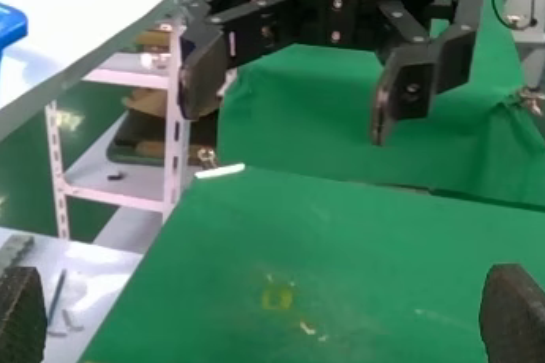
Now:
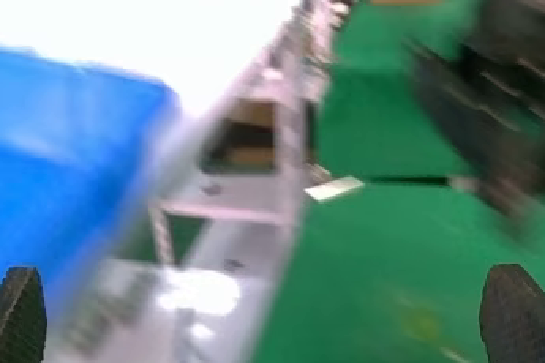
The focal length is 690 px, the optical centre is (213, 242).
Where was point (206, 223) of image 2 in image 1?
[110, 212]
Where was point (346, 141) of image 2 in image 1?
[244, 134]
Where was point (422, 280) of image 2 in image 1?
[285, 258]
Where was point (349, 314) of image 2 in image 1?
[211, 283]
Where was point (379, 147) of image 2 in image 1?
[277, 146]
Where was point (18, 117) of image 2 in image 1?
out of view
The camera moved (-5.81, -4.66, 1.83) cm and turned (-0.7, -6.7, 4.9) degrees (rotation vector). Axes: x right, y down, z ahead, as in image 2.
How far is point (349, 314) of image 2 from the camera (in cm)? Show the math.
Same point in image 1: (211, 283)
Lens distortion: small
Corrected for the turn = (211, 283) rotated by (0.7, 6.7, -4.9) degrees = (295, 271)
Parallax in x = 295 − 349 = -54 px
Pixels from centre = 295 − 213 = 82 px
Depth = (focal length × move right − pixels from centre × move ahead) / parallax = (690 × (-5.81) − 82 × 1.83) / (-54) = (-4008.9 − 150.06) / (-54) = -4158.96 / (-54) = 77.0 cm
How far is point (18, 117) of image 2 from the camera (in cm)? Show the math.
Same point in image 1: out of view, so can't triangulate
Estimated depth ≈ 46.9 cm
